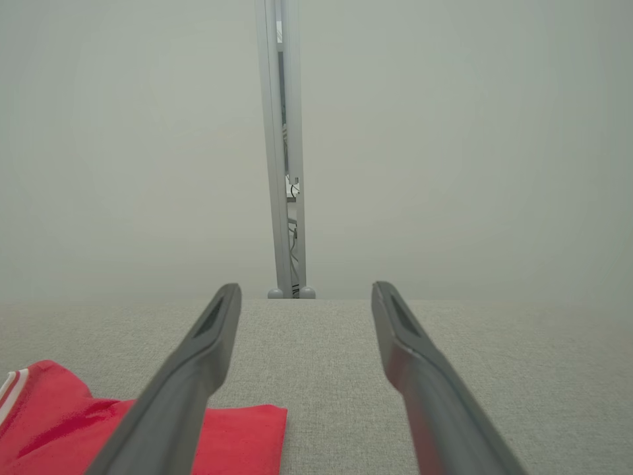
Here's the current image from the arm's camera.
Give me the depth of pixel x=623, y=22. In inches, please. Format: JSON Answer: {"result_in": 22.6}
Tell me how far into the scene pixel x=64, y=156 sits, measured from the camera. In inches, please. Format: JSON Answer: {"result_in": 27.5}
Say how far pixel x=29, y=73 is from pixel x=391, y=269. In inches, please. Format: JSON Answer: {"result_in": 34.0}
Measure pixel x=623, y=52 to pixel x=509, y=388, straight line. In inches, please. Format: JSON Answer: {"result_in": 26.1}
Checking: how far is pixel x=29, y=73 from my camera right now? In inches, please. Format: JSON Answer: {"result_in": 25.9}
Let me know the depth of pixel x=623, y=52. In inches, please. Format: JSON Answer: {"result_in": 23.1}
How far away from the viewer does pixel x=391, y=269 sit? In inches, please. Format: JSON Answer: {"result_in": 28.6}
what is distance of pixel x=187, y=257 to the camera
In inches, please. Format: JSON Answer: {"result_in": 29.3}
